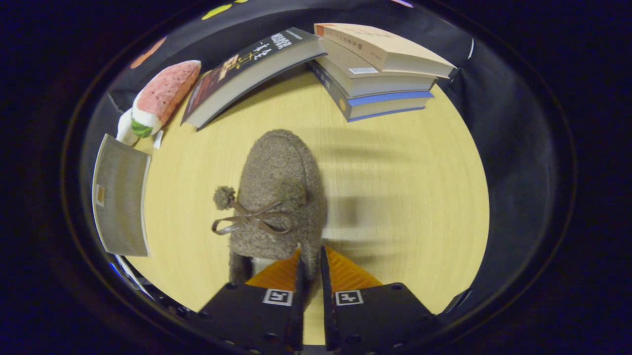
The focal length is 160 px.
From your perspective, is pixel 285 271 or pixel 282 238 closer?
pixel 285 271

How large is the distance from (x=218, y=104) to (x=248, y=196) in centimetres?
18.7

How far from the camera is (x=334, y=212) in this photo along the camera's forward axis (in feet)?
0.551

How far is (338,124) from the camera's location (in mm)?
206

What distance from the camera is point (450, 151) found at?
0.644 ft

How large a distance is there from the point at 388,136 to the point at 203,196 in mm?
277

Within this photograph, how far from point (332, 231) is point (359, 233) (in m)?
0.030

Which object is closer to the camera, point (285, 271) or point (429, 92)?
point (285, 271)

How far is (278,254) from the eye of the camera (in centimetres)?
10.9

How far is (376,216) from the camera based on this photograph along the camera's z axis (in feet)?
0.542

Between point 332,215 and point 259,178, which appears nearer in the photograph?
point 259,178

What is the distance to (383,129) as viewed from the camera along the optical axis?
0.204 meters

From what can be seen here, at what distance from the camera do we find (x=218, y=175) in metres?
0.186

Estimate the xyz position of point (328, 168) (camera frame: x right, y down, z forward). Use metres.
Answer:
(0.009, -0.016, 0.185)

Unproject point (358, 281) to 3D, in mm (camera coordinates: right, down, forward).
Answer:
(24, 74, 79)

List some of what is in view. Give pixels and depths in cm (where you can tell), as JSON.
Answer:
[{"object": "flat grey mesh-textured panel", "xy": [121, 197]}, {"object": "pale wooden counter", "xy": [405, 197], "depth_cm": 17.2}, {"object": "dark-covered paperback book", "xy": [249, 71], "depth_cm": 14.6}, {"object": "watermelon-slice plush toy", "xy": [158, 98]}]

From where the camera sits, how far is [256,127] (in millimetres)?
209

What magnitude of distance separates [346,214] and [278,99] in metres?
0.227
